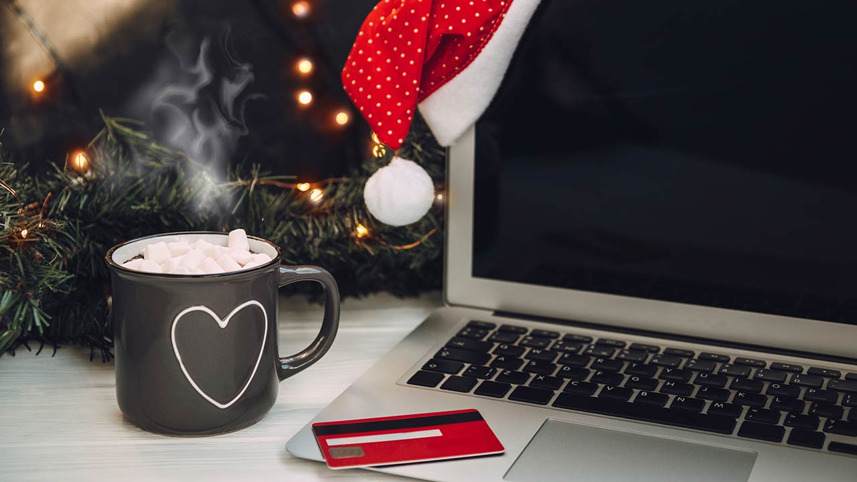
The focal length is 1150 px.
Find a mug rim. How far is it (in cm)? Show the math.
Pixel: (190, 277)
Edges: (104, 258), (281, 256)
Span in the image = √((281 - 104)² + (258 - 256)²) = 177 px
Physical span ≈ 8.7 cm
Distance = focal length × physical span / span in the image = 1150 × 8.7 / 177 = 56.5 cm
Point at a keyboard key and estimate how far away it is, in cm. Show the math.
Pixel: (646, 414)
Edges: (557, 399), (734, 426)
Span in the image = √((734 - 557)² + (426 - 399)²) = 179 px
Physical span ≈ 9.1 cm
Distance = focal length × physical span / span in the image = 1150 × 9.1 / 179 = 58.5 cm
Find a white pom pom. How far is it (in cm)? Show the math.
Pixel: (400, 193)
Edges: (366, 206), (431, 180)
Span in the image = √((431 - 366)² + (206 - 180)²) = 70 px
Physical span ≈ 4.2 cm
Distance = focal length × physical span / span in the image = 1150 × 4.2 / 70 = 69.0 cm
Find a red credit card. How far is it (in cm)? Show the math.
Pixel: (406, 439)
Edges: (318, 442), (493, 434)
Span in the image = √((493 - 318)² + (442 - 434)²) = 175 px
Physical span ≈ 8.6 cm
Distance = focal length × physical span / span in the image = 1150 × 8.6 / 175 = 56.5 cm
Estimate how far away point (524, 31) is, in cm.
69.1
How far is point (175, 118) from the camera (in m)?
0.74
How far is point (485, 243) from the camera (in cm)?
73.3
